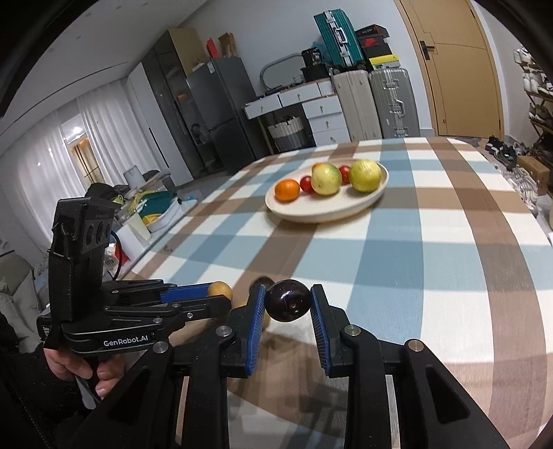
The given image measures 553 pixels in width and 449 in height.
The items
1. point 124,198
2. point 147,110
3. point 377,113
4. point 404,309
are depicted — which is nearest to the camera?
point 404,309

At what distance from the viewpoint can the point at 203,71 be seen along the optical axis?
1649 millimetres

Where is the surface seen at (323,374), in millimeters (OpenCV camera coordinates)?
(27, 97, 129)

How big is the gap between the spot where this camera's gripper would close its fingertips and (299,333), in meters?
0.055

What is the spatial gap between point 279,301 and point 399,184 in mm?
286

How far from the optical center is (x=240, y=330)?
0.269 ft

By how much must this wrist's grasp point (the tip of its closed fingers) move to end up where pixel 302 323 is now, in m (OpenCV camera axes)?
(0.013, 0.035, 0.041)

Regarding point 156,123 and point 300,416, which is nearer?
point 300,416

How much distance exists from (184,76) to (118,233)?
2.493 m

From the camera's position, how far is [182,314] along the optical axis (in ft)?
0.450

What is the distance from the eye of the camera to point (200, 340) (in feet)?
0.234

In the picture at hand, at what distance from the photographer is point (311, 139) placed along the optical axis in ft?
6.421

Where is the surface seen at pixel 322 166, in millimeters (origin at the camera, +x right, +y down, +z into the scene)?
(55, -110, 305)

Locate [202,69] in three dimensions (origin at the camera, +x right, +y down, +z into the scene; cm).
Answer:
(-93.3, -186.9, 164.1)

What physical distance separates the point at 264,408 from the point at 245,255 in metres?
0.193

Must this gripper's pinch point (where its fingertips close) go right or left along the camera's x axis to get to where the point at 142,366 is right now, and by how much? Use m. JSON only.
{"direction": "left", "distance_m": 0.052}

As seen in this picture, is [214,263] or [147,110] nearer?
[214,263]

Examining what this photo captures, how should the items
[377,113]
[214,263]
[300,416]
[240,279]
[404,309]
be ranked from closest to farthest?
[300,416] < [404,309] < [240,279] < [214,263] < [377,113]

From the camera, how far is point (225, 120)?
2.030 meters

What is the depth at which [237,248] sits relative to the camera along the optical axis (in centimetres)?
29.7

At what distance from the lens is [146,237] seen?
71.2 cm

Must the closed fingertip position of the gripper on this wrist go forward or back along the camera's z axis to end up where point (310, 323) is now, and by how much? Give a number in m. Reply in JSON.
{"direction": "forward", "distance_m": 0.039}

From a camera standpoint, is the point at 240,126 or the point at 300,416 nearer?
the point at 300,416

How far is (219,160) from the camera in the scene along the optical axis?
2.671m

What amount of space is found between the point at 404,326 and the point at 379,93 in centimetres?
183.6

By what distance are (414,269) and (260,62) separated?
2713mm

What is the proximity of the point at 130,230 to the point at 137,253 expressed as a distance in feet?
0.307
